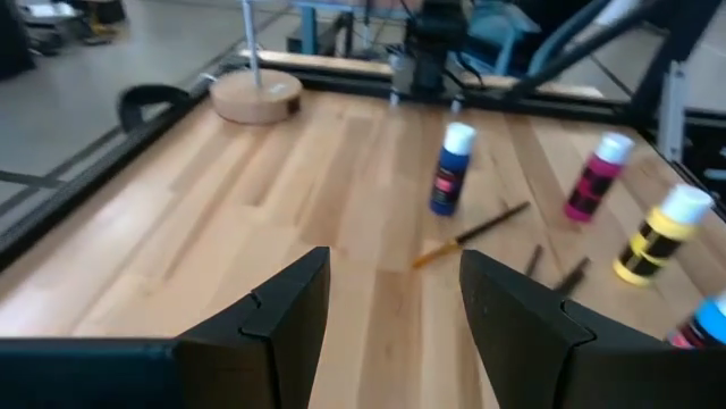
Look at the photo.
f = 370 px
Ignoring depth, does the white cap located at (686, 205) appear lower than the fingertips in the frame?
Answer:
No.
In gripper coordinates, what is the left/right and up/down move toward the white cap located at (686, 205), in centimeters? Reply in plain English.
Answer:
Move the gripper 25.0 centimetres right and 4.3 centimetres down.
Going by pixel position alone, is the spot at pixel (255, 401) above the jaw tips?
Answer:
No.
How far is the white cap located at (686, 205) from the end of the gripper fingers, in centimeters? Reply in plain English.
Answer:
It measures 31.2 centimetres.
